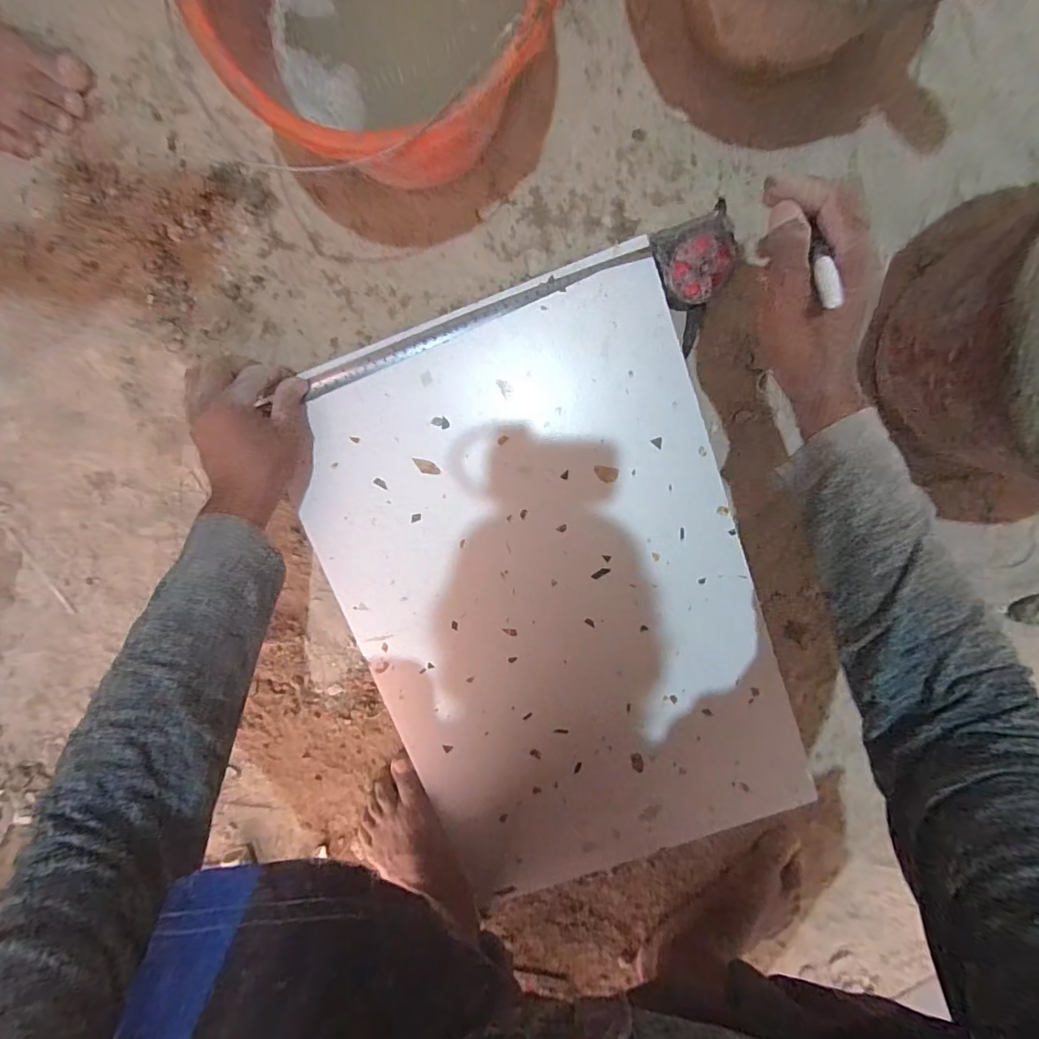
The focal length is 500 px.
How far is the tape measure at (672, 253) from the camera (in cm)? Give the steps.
Opposite edges: (306, 401), (731, 226)
Real span ≈ 42.1 cm
Span in pixels = √((731 - 306)² + (401 - 226)²) = 460 px
Distance from the camera = focal length · real span / span in pixels = 500 · 42.1 / 460 = 45.8 cm
